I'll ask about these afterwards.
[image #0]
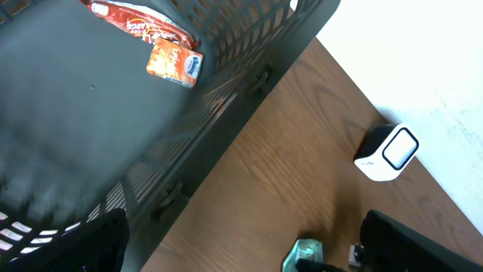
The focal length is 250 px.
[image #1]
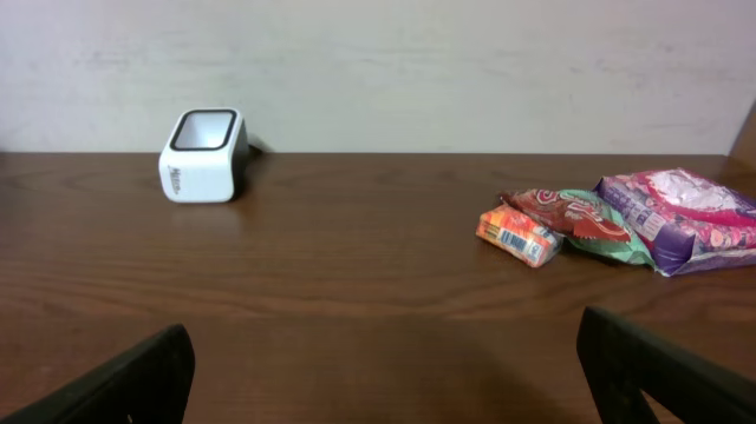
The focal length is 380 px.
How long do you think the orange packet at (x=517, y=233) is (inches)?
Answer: 3.1 inches
